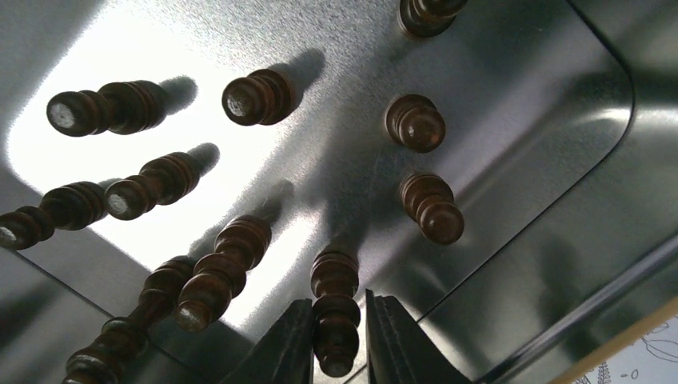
Give me the range from the camera to the point at (x=35, y=311). Answer in cm.
It's about 13 centimeters away.

Which one is deeper in the image, the point at (x=325, y=19) or the point at (x=45, y=243)?
Probably the point at (x=45, y=243).

camera to the point at (x=281, y=206) distance pls
Answer in cm.
12 centimeters or so.

